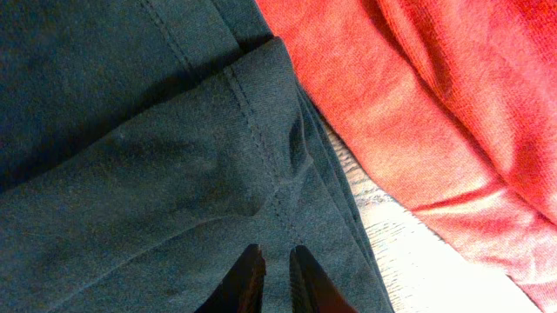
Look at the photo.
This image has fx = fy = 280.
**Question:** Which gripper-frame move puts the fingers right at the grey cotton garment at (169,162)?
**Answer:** Left 3.9 cm, up 2.6 cm, forward 2.2 cm.

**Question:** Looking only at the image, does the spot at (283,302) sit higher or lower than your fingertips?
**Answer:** Lower.

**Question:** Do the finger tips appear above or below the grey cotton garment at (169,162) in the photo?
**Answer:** Below.

